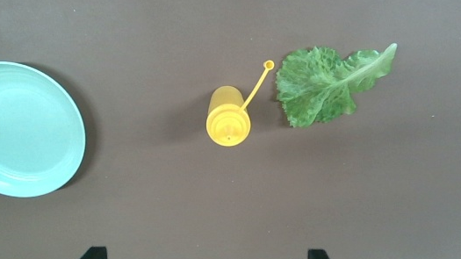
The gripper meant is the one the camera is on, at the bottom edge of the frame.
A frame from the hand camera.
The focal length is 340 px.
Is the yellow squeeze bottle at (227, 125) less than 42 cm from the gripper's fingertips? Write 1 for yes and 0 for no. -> 1
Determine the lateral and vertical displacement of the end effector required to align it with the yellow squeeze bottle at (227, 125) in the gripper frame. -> right by 0.7 cm; up by 4.5 cm
